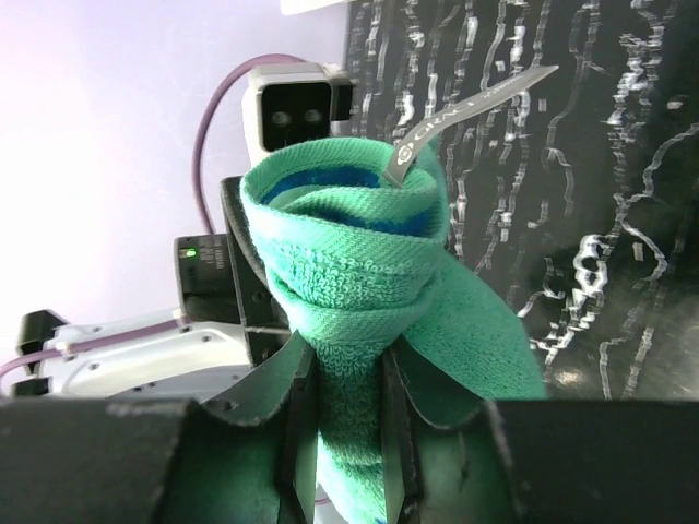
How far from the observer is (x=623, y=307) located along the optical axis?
28.2 cm

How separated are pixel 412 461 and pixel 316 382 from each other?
4.4 cm

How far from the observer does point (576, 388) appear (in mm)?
316

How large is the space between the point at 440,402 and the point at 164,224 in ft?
2.460

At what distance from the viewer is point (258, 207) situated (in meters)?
0.111

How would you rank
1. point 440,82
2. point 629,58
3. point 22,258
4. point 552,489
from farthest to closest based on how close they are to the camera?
1. point 22,258
2. point 440,82
3. point 629,58
4. point 552,489

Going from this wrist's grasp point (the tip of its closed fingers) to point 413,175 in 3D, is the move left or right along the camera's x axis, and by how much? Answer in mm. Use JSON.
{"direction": "right", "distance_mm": 20}

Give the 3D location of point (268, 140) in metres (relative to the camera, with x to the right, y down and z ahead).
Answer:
(-0.047, -0.070, 0.236)

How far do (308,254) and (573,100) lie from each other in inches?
11.61

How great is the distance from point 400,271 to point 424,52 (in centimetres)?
46.3

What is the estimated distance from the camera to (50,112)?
0.623 meters

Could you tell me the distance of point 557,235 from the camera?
32.9cm

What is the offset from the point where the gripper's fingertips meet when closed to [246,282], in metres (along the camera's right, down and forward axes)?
(-0.064, -0.010, 0.112)

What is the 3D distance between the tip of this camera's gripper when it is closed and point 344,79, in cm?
14.5

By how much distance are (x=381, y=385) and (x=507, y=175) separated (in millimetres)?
315

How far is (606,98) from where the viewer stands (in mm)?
289

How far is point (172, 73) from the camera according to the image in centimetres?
66.6

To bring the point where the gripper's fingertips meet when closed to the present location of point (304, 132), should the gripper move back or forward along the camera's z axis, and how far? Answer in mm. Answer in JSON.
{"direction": "forward", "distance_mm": 92}

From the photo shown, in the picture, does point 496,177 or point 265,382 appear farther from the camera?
point 496,177

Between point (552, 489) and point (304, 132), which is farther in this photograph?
point (304, 132)

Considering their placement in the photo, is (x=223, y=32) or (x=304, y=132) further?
(x=223, y=32)

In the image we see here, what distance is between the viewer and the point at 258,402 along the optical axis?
0.246 ft

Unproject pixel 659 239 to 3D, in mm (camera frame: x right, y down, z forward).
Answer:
(188, -17, 260)

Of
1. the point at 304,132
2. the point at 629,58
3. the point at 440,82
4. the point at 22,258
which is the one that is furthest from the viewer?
the point at 22,258

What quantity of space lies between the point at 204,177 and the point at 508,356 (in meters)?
0.689

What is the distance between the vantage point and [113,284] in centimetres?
73.3

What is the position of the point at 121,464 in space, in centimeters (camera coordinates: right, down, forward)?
(-1.7, 1.5, 3.1)
